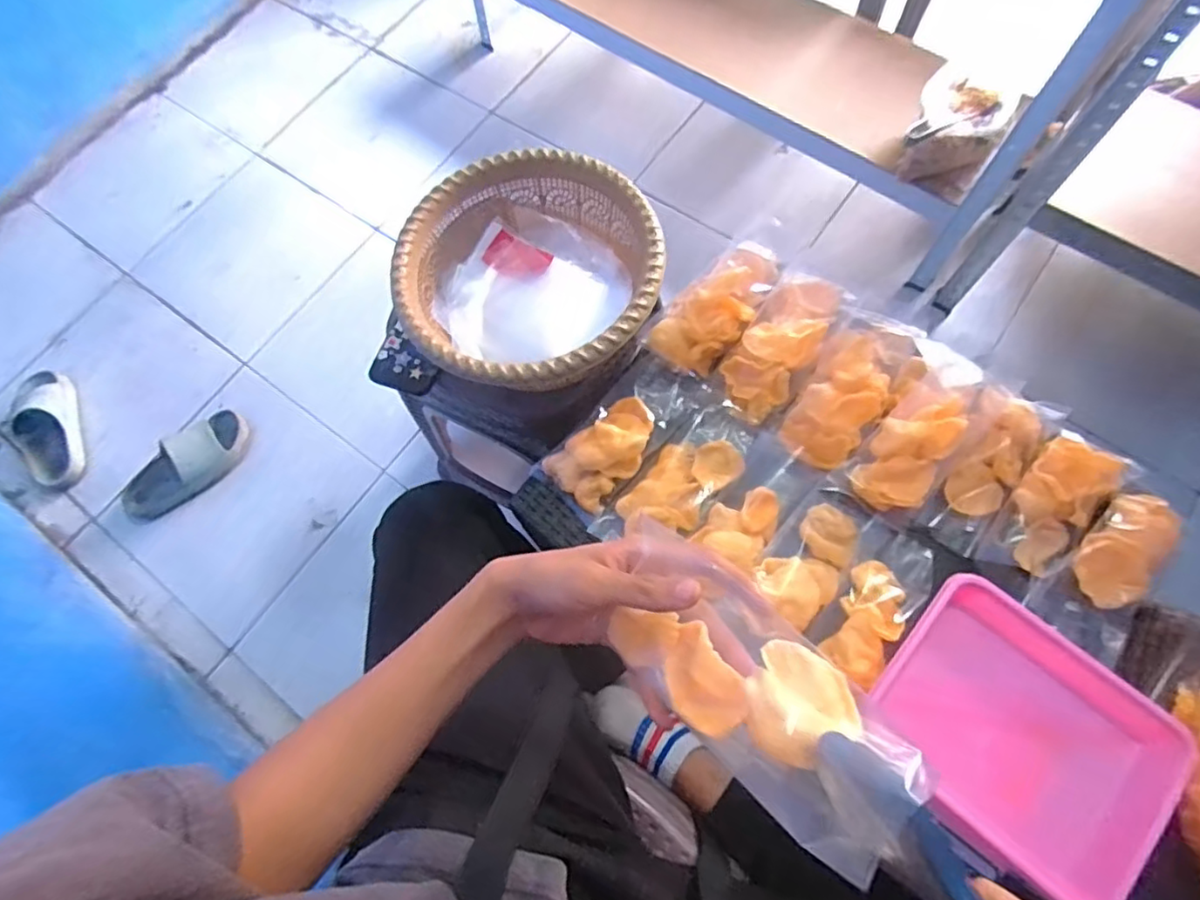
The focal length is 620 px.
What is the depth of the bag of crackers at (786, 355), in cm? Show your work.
Edge pixels: (831, 282), (737, 411)
Real size ≈ 17.6 cm
Size in the image = sqrt((831 - 737)^2 + (411 - 282)^2) = 160 px
Distance = focal length * real size / size in the image = 620 * 17.6 / 160 = 68.2 cm
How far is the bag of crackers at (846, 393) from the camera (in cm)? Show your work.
Edge pixels: (891, 321), (808, 465)
Real size ≈ 17.8 cm
Size in the image = sqrt((891 - 808)^2 + (465 - 321)^2) = 166 px
Distance = focal length * real size / size in the image = 620 * 17.8 / 166 = 66.5 cm
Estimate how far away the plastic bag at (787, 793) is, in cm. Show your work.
Edge pixels: (631, 521), (936, 895)
Real size ≈ 26.4 cm
Size in the image = sqrt((936 - 631)^2 + (895 - 521)^2) = 483 px
Distance = focal length * real size / size in the image = 620 * 26.4 / 483 = 33.9 cm
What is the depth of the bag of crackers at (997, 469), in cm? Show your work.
Edge pixels: (1027, 400), (935, 539)
Real size ≈ 17.2 cm
Size in the image = sqrt((1027 - 935)^2 + (539 - 400)^2) = 167 px
Distance = focal length * real size / size in the image = 620 * 17.2 / 167 = 63.9 cm
